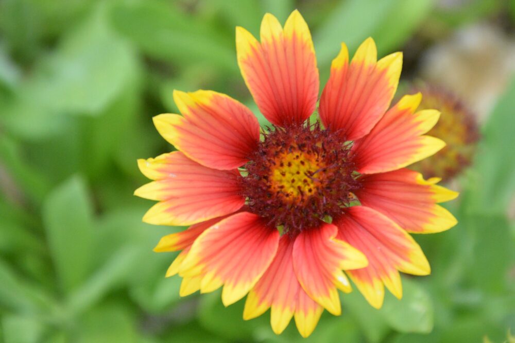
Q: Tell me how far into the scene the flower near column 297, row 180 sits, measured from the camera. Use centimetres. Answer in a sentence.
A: Measured from the camera, the flower near column 297, row 180 is 20.6 centimetres away.
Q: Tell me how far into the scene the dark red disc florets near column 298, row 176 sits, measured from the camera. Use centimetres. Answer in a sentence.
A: Measured from the camera, the dark red disc florets near column 298, row 176 is 20.6 centimetres away.
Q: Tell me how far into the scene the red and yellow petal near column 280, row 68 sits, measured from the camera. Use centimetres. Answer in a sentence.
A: Measured from the camera, the red and yellow petal near column 280, row 68 is 19.7 centimetres away.
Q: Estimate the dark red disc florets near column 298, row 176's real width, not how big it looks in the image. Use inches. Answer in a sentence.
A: Width-wise, the dark red disc florets near column 298, row 176 comes in at 0.9 inches.
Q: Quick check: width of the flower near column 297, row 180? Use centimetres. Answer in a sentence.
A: To grasp the flower near column 297, row 180, the gripper must open about 6.7 centimetres.
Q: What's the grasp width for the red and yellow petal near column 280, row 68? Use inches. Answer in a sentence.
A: The real-world width of the red and yellow petal near column 280, row 68 is close to 0.6 inches.
